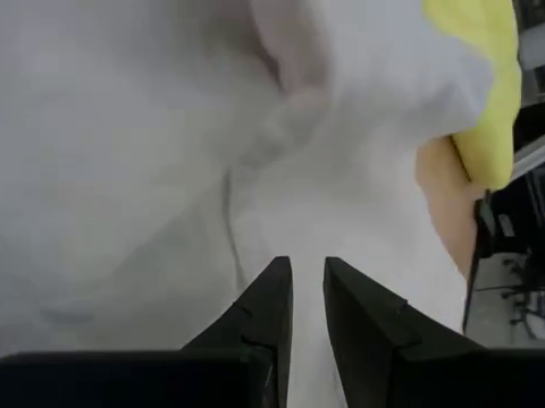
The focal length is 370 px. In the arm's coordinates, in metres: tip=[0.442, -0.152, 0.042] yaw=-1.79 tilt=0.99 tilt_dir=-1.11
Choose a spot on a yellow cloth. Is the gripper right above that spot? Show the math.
Yellow cloth: at (476, 20)
Where the gripper would land: (237, 273)
Offset right in the picture ≈ 0.212 m
Offset up in the picture ≈ 0.206 m
Picture right, in the arm's axes = (cos(yaw), sin(yaw)) = (cos(-1.79), sin(-1.79)) = (-0.217, -0.976)
Picture up, in the arm's axes = (-sin(yaw), cos(yaw)) = (0.976, -0.217)
Move = offset right × picture right + offset up × picture up = 0.212 × (-0.217, -0.976) + 0.206 × (0.976, -0.217) = (0.155, -0.252) m
Target = tip + move = (0.442, -0.152) + (0.155, -0.252) = (0.597, -0.404) m
Length of the move = √(0.155² + (-0.252)²) = 0.296 m
Lined up (within 0.02 m)? 0.296 ≥ 0.02, so no
